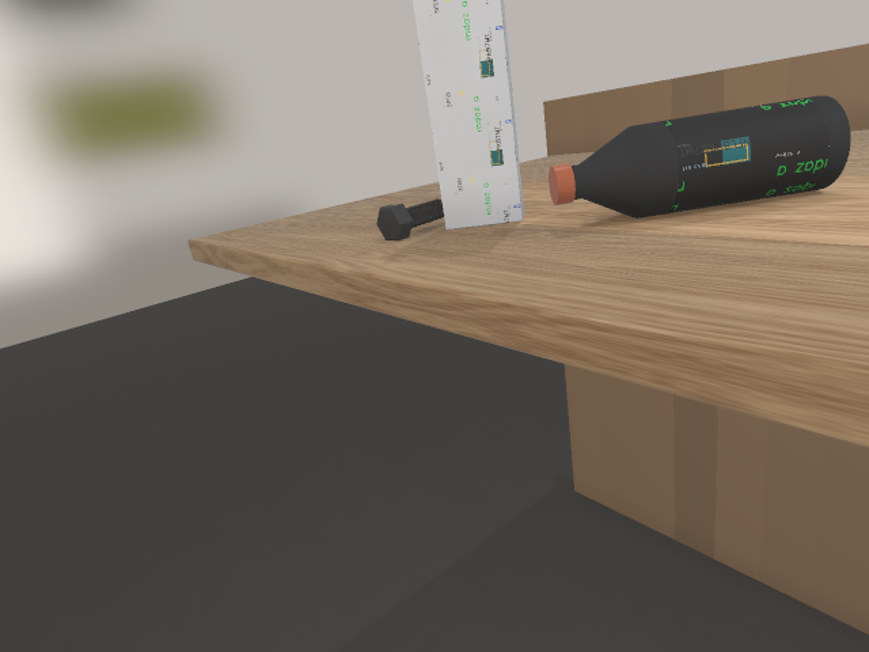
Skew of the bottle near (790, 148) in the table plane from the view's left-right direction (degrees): 2 deg
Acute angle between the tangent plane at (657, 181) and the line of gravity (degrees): 7 deg
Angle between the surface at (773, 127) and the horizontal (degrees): 54 deg
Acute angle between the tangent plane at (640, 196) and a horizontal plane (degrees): 67 deg
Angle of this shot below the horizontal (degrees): 19 deg
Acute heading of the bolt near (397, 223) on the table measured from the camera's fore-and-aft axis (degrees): 45 deg
